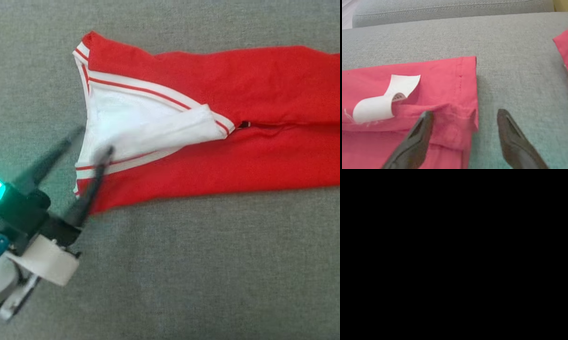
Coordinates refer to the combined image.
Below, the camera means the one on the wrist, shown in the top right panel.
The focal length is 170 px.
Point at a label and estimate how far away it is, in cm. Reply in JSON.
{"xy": [386, 102], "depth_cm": 11.0}
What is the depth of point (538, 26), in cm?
22.0
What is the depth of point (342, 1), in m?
1.675
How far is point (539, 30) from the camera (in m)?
0.210
